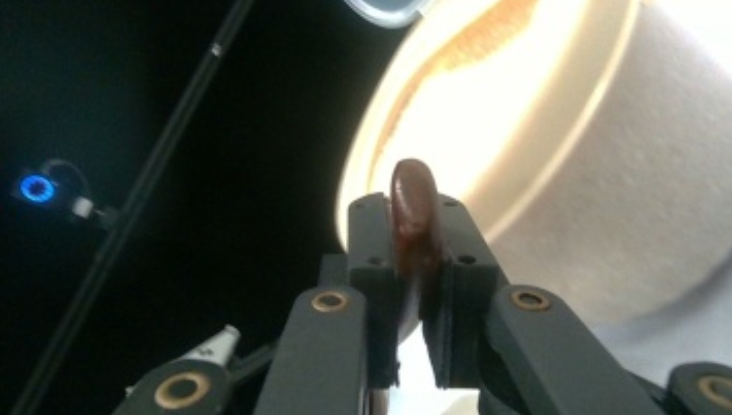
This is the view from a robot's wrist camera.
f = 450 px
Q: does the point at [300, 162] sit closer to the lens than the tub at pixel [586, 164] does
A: no
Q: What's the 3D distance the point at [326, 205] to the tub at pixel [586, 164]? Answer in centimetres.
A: 119.9 cm
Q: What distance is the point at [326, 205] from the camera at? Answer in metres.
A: 1.344 m
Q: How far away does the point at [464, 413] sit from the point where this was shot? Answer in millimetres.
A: 242 mm
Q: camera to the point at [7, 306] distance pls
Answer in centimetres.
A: 102.9 cm
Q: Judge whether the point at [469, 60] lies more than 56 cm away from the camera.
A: no
